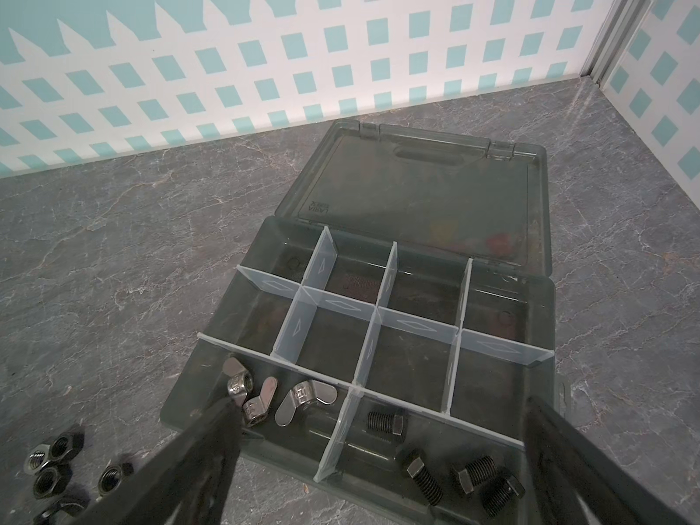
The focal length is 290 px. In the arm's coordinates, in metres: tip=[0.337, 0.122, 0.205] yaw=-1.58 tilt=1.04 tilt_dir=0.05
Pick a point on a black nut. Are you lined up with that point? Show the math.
Black nut: pixel (68, 443)
Spot straight below the gripper: (403, 444)
Error right in the image ≈ -0.306 m
Error up in the image ≈ -0.003 m
Image right, in the arm's axes = (cos(yaw), sin(yaw)) = (cos(-1.58), sin(-1.58)) = (-0.009, -1.000)
Image up, in the arm's axes = (-sin(yaw), cos(yaw)) = (1.000, -0.009)
Move = error right × image right + error up × image up = -0.306 × (-0.009, -1.000) + (-0.003) × (1.000, -0.009) = (0.000, 0.306) m
New position = tip + move = (0.337, 0.122) + (0.000, 0.306) = (0.337, 0.428) m
Distance to move = √(0.000² + 0.306²) = 0.306 m
Lined up (within 0.02 m)? 0.306 ≥ 0.02, so no
